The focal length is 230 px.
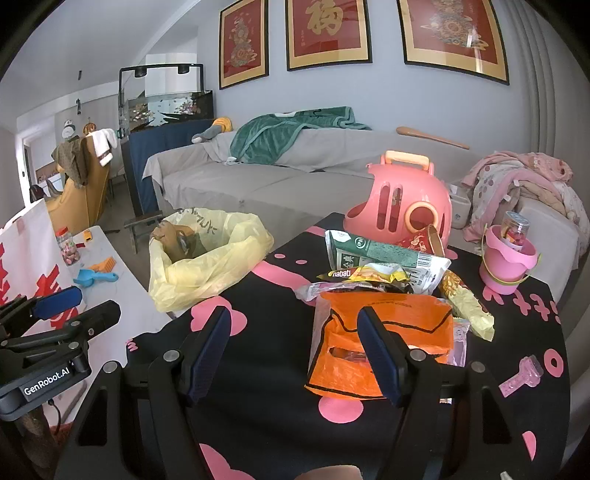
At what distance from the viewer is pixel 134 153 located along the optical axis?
1511 millimetres

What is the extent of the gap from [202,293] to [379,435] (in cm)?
29.1

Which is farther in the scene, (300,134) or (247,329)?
(300,134)

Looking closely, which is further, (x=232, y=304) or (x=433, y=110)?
(x=433, y=110)

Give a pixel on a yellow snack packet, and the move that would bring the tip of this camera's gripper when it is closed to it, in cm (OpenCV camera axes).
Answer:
(468, 307), offset (23.4, 3.9, 10.1)

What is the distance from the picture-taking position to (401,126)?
3.750ft

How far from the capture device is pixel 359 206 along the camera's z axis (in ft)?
1.60

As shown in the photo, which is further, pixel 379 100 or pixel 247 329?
pixel 379 100

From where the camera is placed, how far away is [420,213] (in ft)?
1.06

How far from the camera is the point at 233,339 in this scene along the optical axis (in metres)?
0.25

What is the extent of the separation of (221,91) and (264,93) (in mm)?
647

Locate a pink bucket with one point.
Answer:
(507, 260)

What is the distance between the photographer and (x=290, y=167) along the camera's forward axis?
1.50 metres

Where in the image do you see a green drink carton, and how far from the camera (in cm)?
(372, 253), 27.8 cm

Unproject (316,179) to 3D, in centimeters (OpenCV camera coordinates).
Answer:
(12.7, -38.7, 119.3)

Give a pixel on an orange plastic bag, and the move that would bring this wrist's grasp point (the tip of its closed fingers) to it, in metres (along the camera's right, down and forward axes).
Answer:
(409,321), offset (0.109, 0.031, 0.059)

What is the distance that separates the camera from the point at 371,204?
36.2 centimetres

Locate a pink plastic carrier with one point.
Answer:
[402, 203]

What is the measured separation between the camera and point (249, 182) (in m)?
1.20

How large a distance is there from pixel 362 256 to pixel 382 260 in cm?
2.8

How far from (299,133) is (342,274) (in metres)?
1.38

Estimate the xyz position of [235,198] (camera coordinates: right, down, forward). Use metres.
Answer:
(-0.284, -0.253, 1.058)
